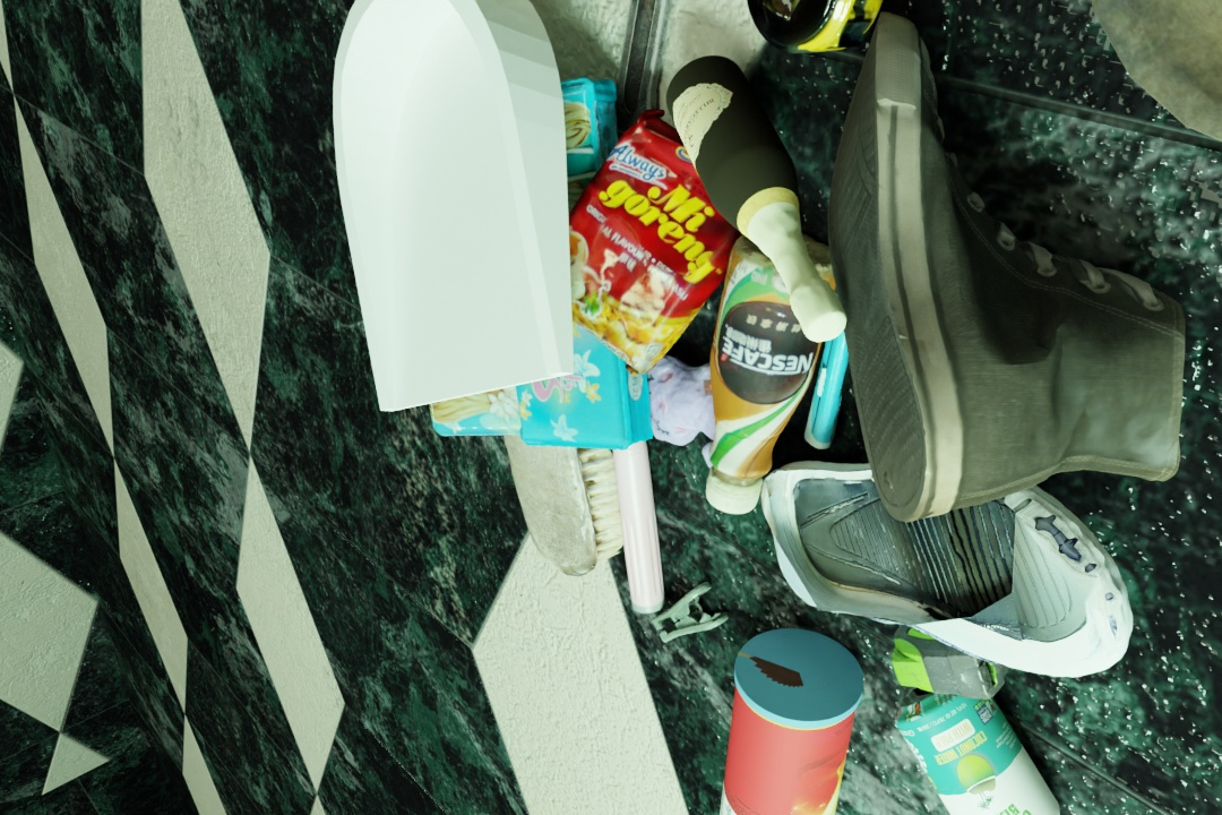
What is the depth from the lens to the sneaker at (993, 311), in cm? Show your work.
Edge pixels: (898, 15), (898, 520)
Physical size across the view ≈ 22.1 cm
Size in the image = 520 − 15 = 505 px
Focal length ≈ 1040 px
Distance from the camera = focal length × physical size / size in the image = 1040 × 22.1 / 505 = 45.5 cm
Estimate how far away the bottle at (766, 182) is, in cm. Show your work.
Edge pixels: (690, 61), (829, 339)
Physical size across the view ≈ 15.4 cm
Size in the image = √((829 − 690)² + (339 − 61)²) = 311 px
Distance from the camera = focal length × physical size / size in the image = 1040 × 15.4 / 311 = 51.5 cm
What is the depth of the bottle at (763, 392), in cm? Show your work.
Edge pixels: (770, 261), (719, 511)
Physical size across the view ≈ 14.5 cm
Size in the image = √((770 − 719)² + (511 − 261)²) = 255 px
Distance from the camera = focal length × physical size / size in the image = 1040 × 14.5 / 255 = 59.1 cm
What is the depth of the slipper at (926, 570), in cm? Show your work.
Edge pixels: (769, 523), (1129, 601)
Physical size across the view ≈ 19.5 cm
Size in the image = √((1129 − 769)² + (601 − 523)²) = 368 px
Distance from the camera = focal length × physical size / size in the image = 1040 × 19.5 / 368 = 55.1 cm
